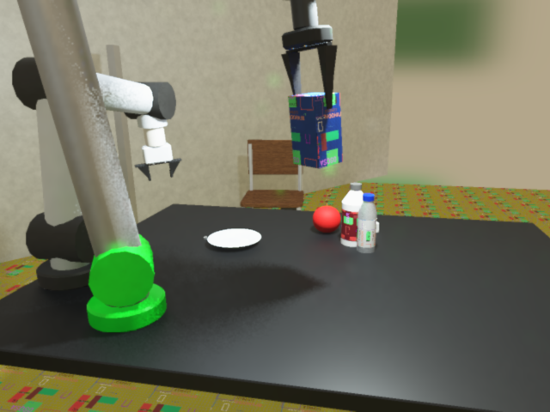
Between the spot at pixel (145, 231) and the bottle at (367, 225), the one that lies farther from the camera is the spot at pixel (145, 231).
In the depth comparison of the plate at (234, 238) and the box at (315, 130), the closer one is the box.
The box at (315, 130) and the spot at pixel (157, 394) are 1477 mm apart.
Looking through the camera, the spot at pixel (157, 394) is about 1768 mm away.
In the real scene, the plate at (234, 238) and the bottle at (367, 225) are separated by 369 mm, point to point.
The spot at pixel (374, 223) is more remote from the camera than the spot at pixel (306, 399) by 444 mm.
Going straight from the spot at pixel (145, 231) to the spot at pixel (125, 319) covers 550 mm.
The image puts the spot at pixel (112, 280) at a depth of 708 mm.
